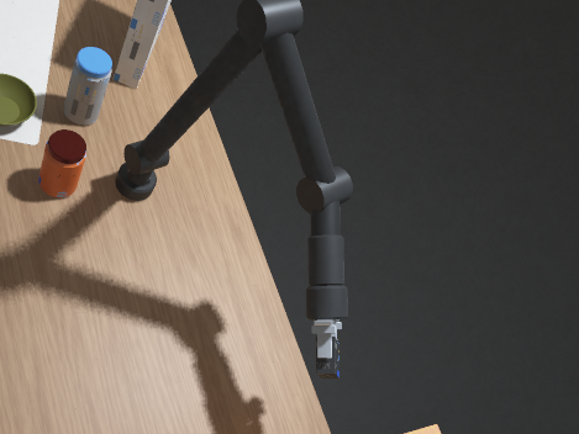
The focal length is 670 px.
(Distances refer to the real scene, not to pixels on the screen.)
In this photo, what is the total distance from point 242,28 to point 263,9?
48mm

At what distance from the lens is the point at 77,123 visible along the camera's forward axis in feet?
4.272

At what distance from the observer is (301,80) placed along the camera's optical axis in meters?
0.908

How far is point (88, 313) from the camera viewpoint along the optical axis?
1.103 m

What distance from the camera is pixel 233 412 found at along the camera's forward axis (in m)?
1.126

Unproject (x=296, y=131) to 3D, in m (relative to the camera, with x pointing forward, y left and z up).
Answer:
(0.945, -0.008, 0.118)

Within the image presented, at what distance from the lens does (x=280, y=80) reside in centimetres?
90.0

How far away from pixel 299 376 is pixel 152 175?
18.49 inches

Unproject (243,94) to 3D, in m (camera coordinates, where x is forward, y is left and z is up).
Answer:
(2.910, 0.201, 0.526)

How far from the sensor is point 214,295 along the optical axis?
48.51 inches

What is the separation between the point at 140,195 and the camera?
1249mm

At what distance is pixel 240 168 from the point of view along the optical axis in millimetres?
2679

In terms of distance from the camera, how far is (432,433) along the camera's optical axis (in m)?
0.968

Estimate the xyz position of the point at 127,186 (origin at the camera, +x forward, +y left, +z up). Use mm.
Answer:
(1235, 303, 58)
